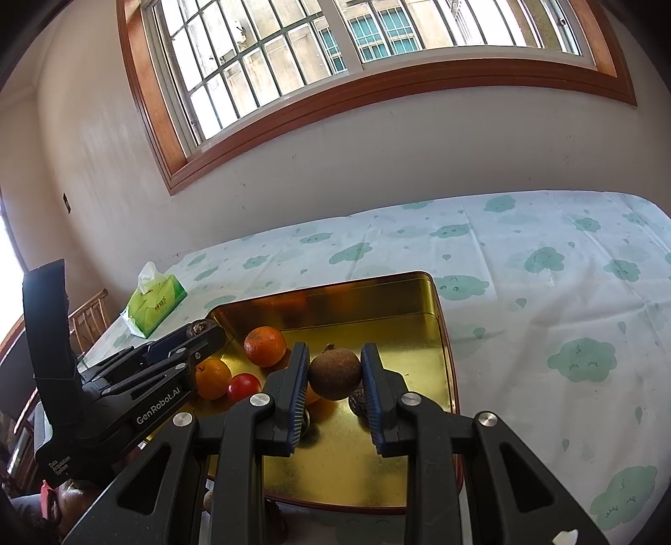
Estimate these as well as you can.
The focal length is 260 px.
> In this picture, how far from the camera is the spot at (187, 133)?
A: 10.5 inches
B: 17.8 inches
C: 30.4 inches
C
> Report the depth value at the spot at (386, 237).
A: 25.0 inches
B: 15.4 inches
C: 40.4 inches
B
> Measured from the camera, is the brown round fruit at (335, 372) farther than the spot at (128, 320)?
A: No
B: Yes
A
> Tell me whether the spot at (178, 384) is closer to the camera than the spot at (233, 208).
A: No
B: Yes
B
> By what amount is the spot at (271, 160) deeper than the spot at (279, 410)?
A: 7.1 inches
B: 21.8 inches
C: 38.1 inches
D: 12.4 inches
B
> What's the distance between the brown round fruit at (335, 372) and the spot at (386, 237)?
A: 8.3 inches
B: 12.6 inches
B
